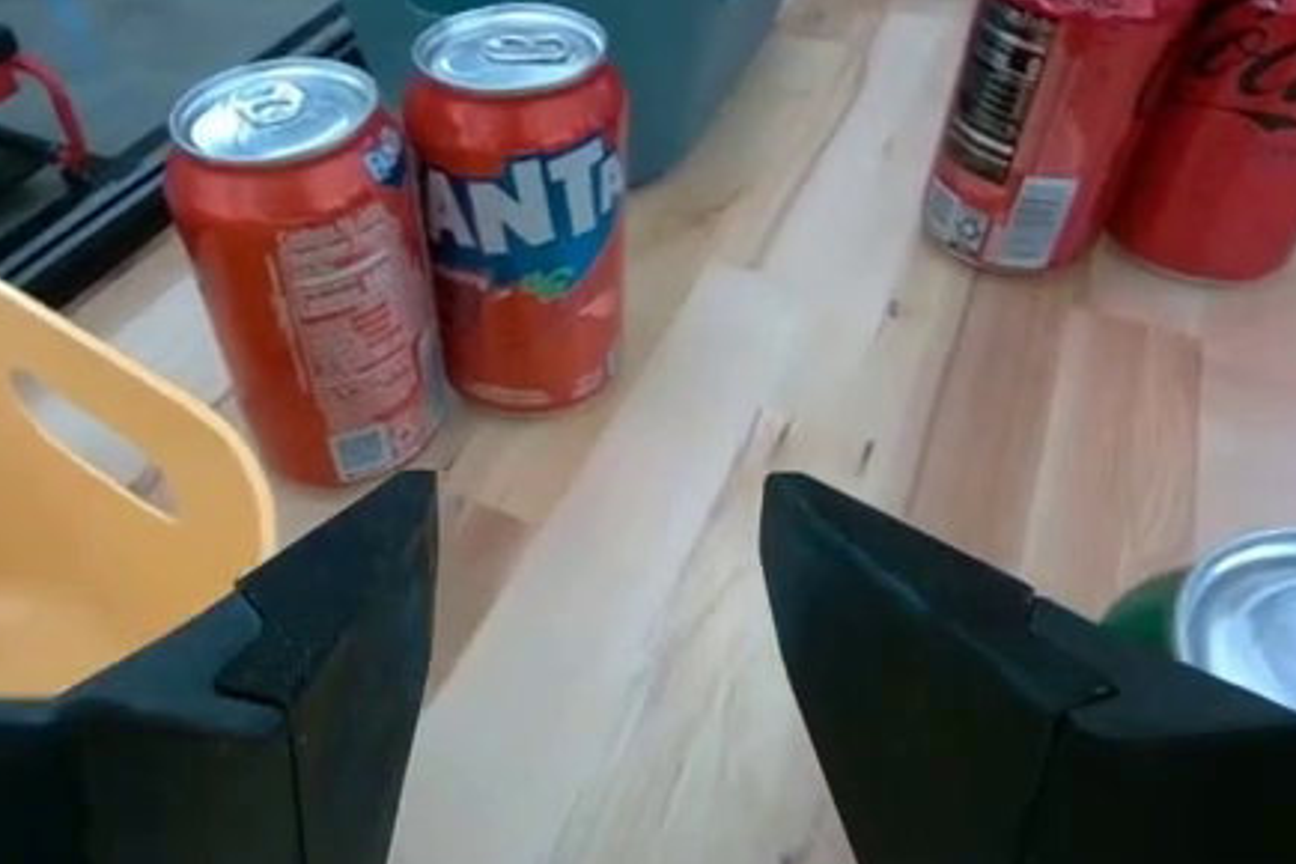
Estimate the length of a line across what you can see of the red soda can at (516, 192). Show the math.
Physical size: about 12.8 cm
Edges: (516, 7), (516, 409)
Size in the image = 409 - 7 = 402 px
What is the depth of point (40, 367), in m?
0.209
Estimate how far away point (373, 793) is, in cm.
8.1
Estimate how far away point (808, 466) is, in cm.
31.3
